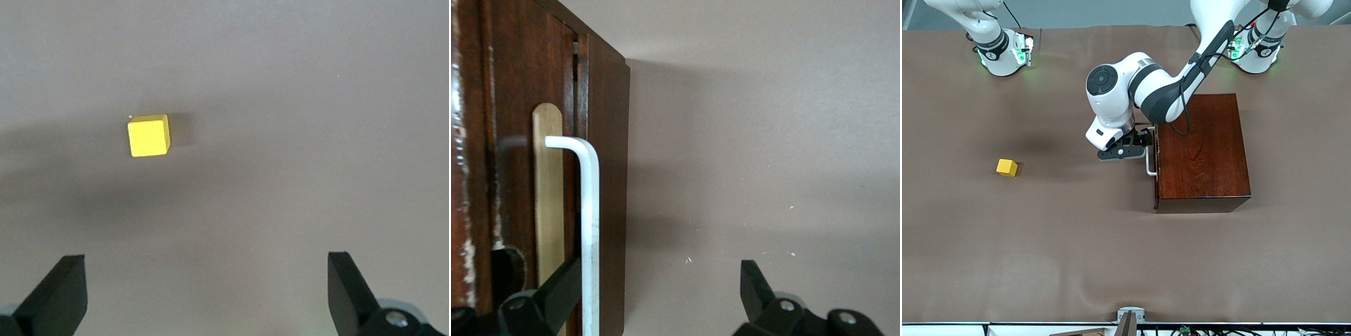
Along the tool axis, the block at x=149, y=136 sits beyond the tool tip by 39.6 centimetres.
